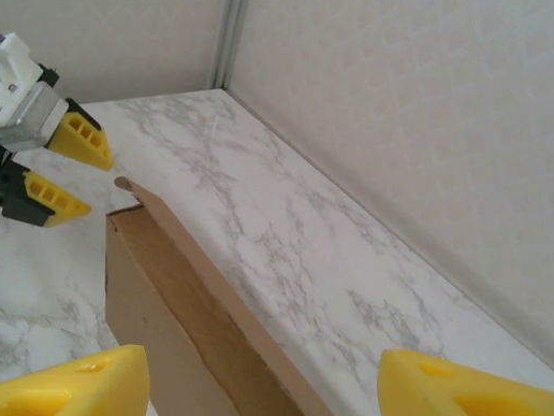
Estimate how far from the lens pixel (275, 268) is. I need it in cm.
58.0

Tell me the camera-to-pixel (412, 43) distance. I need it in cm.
62.6

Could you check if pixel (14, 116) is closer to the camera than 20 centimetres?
No

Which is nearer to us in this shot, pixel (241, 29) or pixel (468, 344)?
pixel (468, 344)

